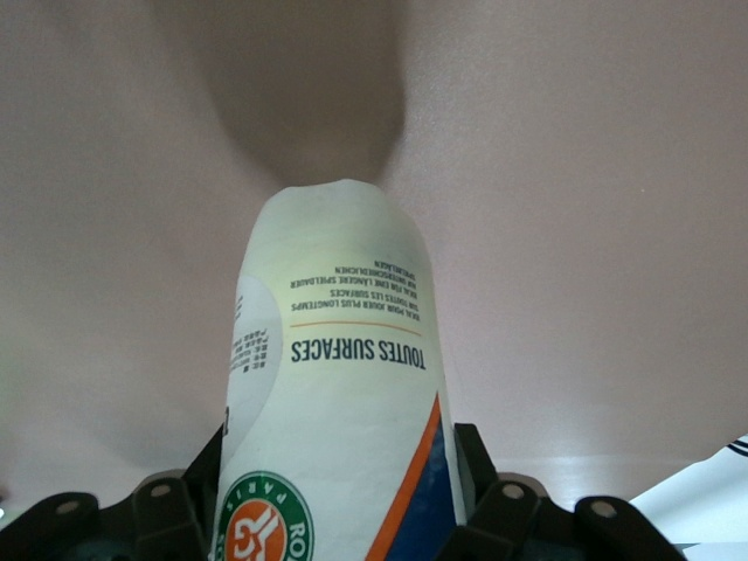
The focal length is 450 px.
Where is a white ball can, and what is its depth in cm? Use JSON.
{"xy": [339, 462], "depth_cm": 10.7}
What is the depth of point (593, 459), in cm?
56.8
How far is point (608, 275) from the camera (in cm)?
27.7
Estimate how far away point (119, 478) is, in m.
0.573
